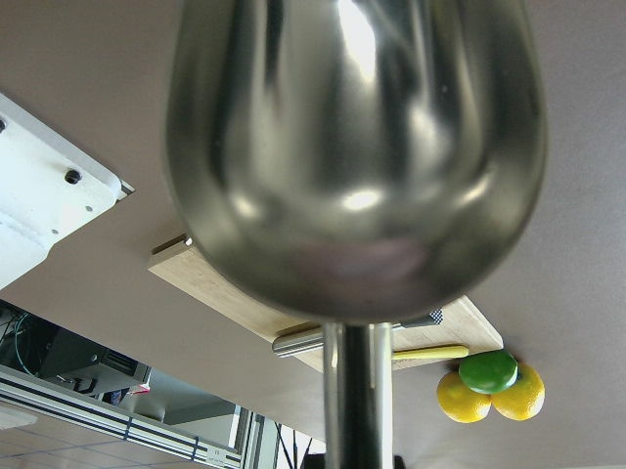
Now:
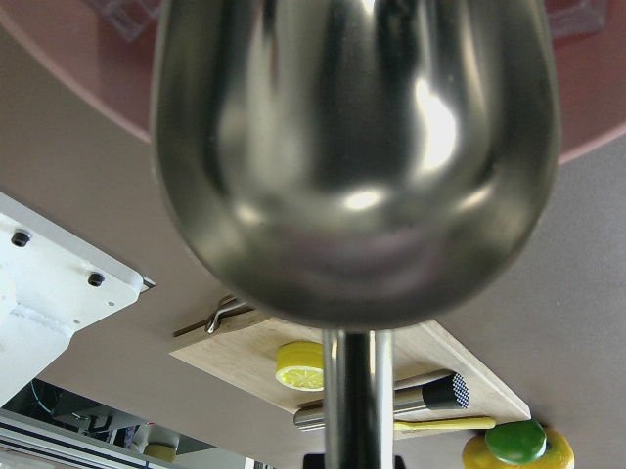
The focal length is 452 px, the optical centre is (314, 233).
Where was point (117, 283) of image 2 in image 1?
[95, 183]
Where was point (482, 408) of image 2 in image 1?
[456, 335]
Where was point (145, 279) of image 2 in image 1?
[123, 184]
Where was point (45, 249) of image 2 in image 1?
[22, 141]
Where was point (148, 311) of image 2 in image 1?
[126, 223]
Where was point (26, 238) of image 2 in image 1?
[3, 126]
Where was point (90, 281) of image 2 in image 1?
[67, 178]
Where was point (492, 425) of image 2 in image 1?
[465, 353]
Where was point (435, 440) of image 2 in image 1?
[412, 378]
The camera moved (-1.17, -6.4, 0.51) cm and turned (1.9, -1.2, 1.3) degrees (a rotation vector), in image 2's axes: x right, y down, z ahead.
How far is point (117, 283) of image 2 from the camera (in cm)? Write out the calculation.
Match in image 1: (95, 183)
Lens distortion: small
With the camera's turn undone = (95, 183) rotated by (-1.9, 1.2, -1.3) degrees = (106, 203)
Disparity in y = 203 - 283 = -80 px
Pixels from centre = 203 - 233 = -30 px
Depth = (focal length * move down - pixels from centre * move ahead) / disparity = (452 * (-6.4) - (-30) * 0.51) / (-80) = (-2892.8 - (-15.3)) / (-80) = -2877.5 / (-80) = 36.0 cm
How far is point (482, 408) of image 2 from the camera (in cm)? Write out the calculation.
Match in image 1: (456, 335)
Lens distortion: small
With the camera's turn undone = (456, 335) rotated by (-1.9, 1.2, -1.3) degrees = (470, 348)
Disparity in y = 348 - 408 = -60 px
Pixels from centre = 348 - 233 = 115 px
Depth = (focal length * move down - pixels from centre * move ahead) / disparity = (452 * (-6.4) - 115 * 0.51) / (-60) = (-2892.8 - 58.65) / (-60) = -2951.45 / (-60) = 49.2 cm
